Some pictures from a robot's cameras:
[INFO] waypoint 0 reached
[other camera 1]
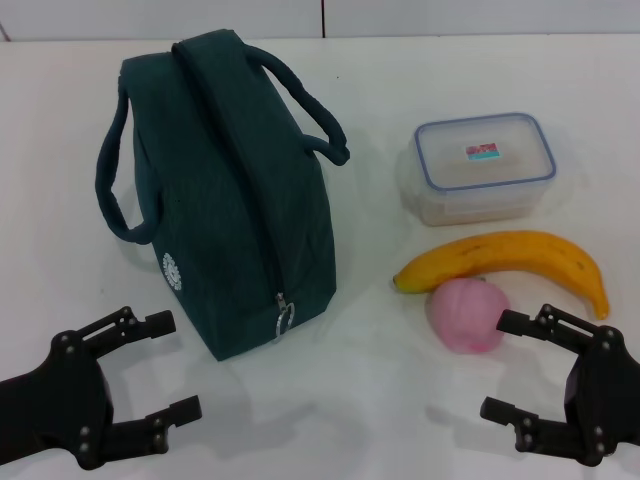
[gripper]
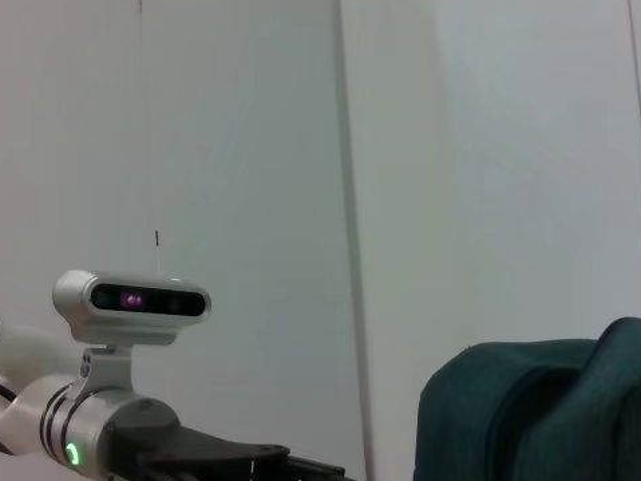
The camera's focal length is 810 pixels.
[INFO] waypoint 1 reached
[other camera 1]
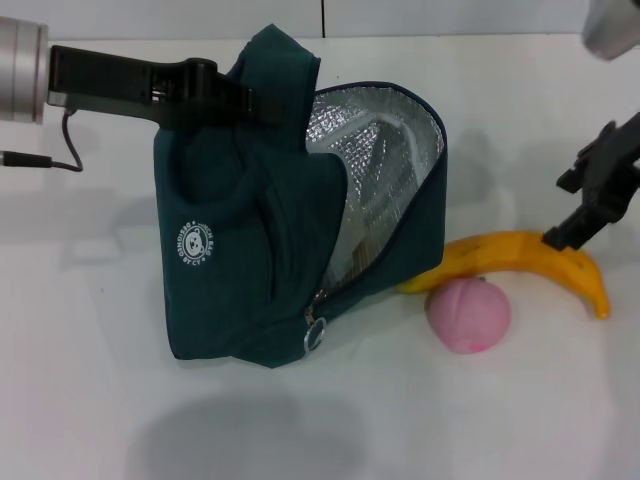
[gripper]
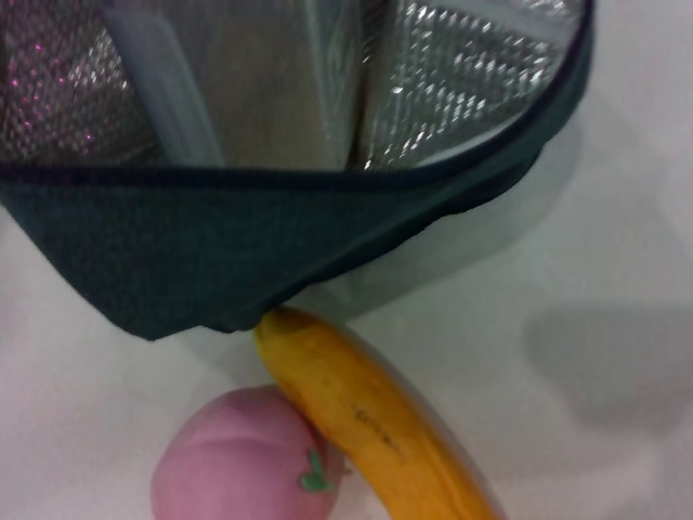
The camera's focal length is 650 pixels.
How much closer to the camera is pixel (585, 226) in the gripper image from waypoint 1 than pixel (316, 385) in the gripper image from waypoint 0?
1.10 m.

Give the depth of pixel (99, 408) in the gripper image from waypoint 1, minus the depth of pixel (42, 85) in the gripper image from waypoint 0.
-1.02 m.

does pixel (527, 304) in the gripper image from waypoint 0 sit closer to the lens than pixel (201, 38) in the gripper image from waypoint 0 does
Yes.

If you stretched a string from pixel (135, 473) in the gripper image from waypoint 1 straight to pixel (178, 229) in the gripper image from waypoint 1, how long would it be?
0.15 m.

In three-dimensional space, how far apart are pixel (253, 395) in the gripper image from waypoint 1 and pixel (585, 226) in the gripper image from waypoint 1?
0.17 m.

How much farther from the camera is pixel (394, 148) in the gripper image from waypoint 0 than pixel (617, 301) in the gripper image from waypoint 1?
0.94 m.

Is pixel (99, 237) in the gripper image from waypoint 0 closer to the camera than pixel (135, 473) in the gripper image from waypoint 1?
No.

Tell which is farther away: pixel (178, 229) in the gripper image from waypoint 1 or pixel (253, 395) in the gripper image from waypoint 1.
Pixel (253, 395) in the gripper image from waypoint 1.

